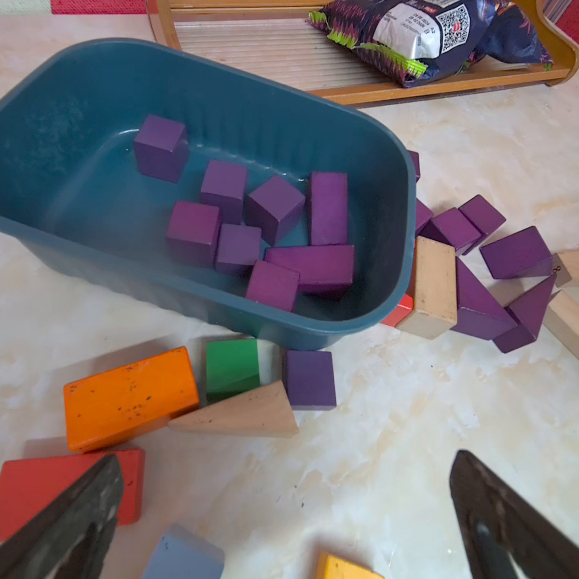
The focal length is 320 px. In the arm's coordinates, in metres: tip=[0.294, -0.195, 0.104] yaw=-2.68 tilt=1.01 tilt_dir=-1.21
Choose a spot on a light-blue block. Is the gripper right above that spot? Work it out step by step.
Light-blue block: pixel (186, 558)
Spot straight below the gripper: (256, 475)
Gap right in the picture ≈ -0.029 m
Gap up in the picture ≈ -0.028 m
Picture right, in the arm's axes = (cos(yaw), sin(yaw)) = (cos(-2.68), sin(-2.68)) = (-0.895, -0.445)
Picture up, in the arm's axes = (-sin(yaw), cos(yaw)) = (0.445, -0.895)
Move = gap right × picture right + gap up × picture up = -0.029 × (-0.895, -0.445) + (-0.028) × (0.445, -0.895) = (0.013, 0.038) m
Goal = tip + move = (0.294, -0.195) + (0.013, 0.038) = (0.307, -0.157) m
Distance to move = √(0.013² + 0.038²) = 0.040 m
Lined up (within 0.02 m)? 0.040 ≥ 0.02, so no
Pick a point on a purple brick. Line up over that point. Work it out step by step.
Purple brick: pixel (160, 143)
Spot straight below the gripper: (256, 475)
Gap right in the picture ≈ -0.079 m
Gap up in the picture ≈ 0.196 m
Picture right, in the arm's axes = (cos(yaw), sin(yaw)) = (cos(-2.68), sin(-2.68)) = (-0.895, -0.445)
Picture up, in the arm's axes = (-sin(yaw), cos(yaw)) = (0.445, -0.895)
Move = gap right × picture right + gap up × picture up = -0.079 × (-0.895, -0.445) + 0.196 × (0.445, -0.895) = (0.158, -0.140) m
Goal = tip + move = (0.294, -0.195) + (0.158, -0.140) = (0.452, -0.335) m
Distance to move = √(0.158² + (-0.140)²) = 0.211 m
Lined up already (within 0.02 m)? 0.211 ≥ 0.02, so no
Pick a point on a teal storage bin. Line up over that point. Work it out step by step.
Teal storage bin: pixel (45, 177)
Spot straight below the gripper: (256, 475)
Gap right in the picture ≈ -0.151 m
Gap up in the picture ≈ 0.163 m
Picture right, in the arm's axes = (cos(yaw), sin(yaw)) = (cos(-2.68), sin(-2.68)) = (-0.895, -0.445)
Picture up, in the arm's axes = (-sin(yaw), cos(yaw)) = (0.445, -0.895)
Move = gap right × picture right + gap up × picture up = -0.151 × (-0.895, -0.445) + 0.163 × (0.445, -0.895) = (0.208, -0.079) m
Goal = tip + move = (0.294, -0.195) + (0.208, -0.079) = (0.502, -0.274) m
Distance to move = √(0.208² + (-0.079)²) = 0.222 m
Lined up already (within 0.02 m)? 0.222 ≥ 0.02, so no
